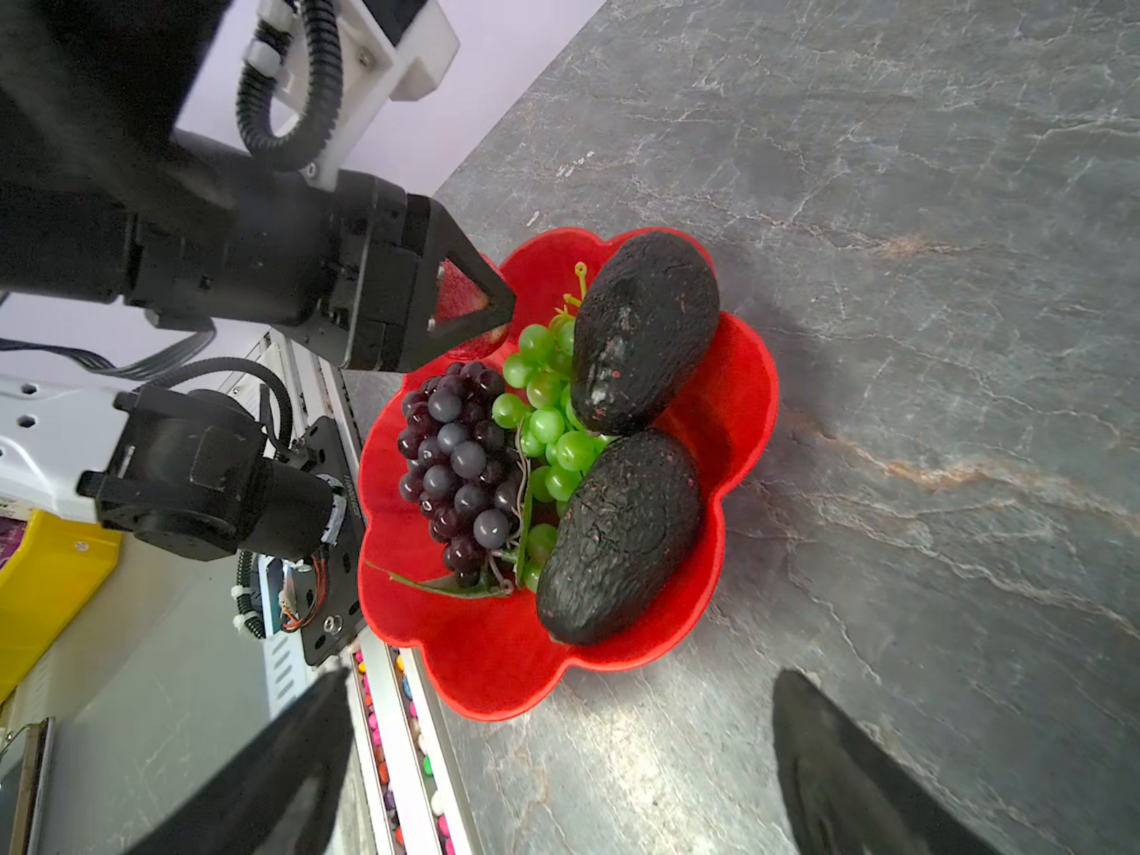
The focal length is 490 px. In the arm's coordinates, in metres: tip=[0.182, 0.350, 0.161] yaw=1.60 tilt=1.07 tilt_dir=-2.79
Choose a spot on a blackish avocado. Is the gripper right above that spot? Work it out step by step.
Blackish avocado: at (627, 534)
Going straight down, the gripper lands at: (735, 705)
Gap right in the image ≈ -0.014 m
Gap up in the image ≈ 0.054 m
Image right, in the arm's axes = (cos(yaw), sin(yaw)) = (cos(1.60), sin(1.60)) = (-0.029, 1.000)
Image up, in the arm's axes = (-sin(yaw), cos(yaw)) = (-1.000, -0.029)
Move = gap right × image right + gap up × image up = -0.014 × (-0.029, 1.000) + 0.054 × (-1.000, -0.029) = (-0.054, -0.016) m
Goal = tip + move = (0.182, 0.350) + (-0.054, -0.016) = (0.128, 0.334) m
Distance to move = √((-0.054)² + (-0.016)²) = 0.056 m
Lined up (within 0.02 m)? 0.056 ≥ 0.02, so no
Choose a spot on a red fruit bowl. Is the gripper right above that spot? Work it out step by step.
Red fruit bowl: at (496, 661)
Going straight down, the gripper lands at: (735, 705)
Gap right in the image ≈ -0.101 m
Gap up in the image ≈ 0.019 m
Image right, in the arm's axes = (cos(yaw), sin(yaw)) = (cos(1.60), sin(1.60)) = (-0.029, 1.000)
Image up, in the arm's axes = (-sin(yaw), cos(yaw)) = (-1.000, -0.029)
Move = gap right × image right + gap up × image up = -0.101 × (-0.029, 1.000) + 0.019 × (-1.000, -0.029) = (-0.016, -0.102) m
Goal = tip + move = (0.182, 0.350) + (-0.016, -0.102) = (0.166, 0.248) m
Distance to move = √((-0.016)² + (-0.102)²) = 0.103 m
Lined up (within 0.02 m)? 0.103 ≥ 0.02, so no
